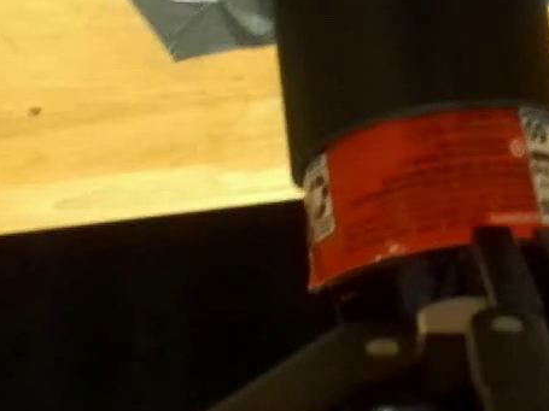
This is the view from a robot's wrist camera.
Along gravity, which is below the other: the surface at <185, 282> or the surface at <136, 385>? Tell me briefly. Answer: The surface at <185, 282> is lower.
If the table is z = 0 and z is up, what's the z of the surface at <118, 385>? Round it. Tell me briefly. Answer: It's 7 cm up.
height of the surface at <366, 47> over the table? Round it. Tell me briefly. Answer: It's 5 cm up.
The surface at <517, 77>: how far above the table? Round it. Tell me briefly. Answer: Its height is 6 cm.
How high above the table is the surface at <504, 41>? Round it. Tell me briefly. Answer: It's 5 cm up.
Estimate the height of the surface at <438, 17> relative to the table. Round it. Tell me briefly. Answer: It's 5 cm up.
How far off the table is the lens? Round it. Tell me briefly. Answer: It's 15 cm up.
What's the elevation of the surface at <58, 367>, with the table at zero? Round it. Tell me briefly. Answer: Its height is 5 cm.
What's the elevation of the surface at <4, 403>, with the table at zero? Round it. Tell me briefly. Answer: It's 7 cm up.
